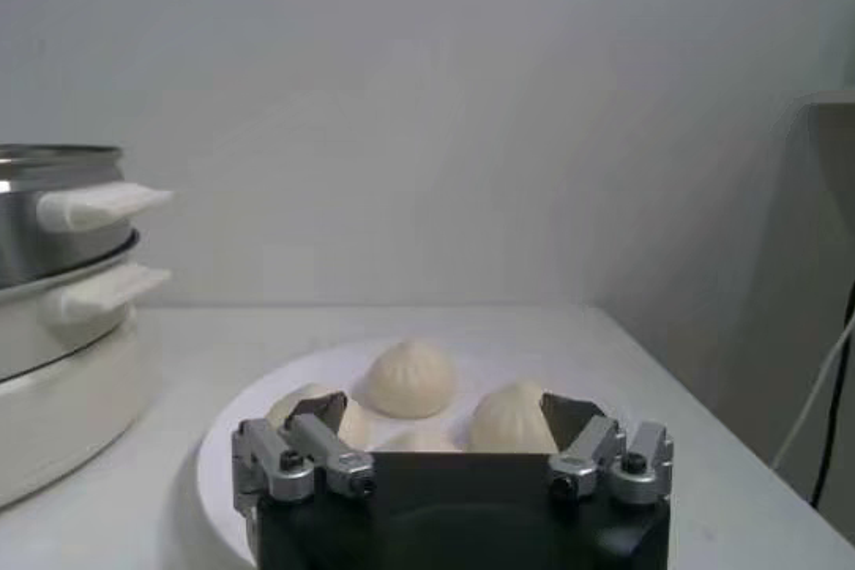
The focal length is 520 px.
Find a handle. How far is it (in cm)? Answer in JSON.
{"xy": [79, 209], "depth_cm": 30.2}
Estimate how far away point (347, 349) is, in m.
0.518
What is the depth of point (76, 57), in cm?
60.0
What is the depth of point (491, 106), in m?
0.627
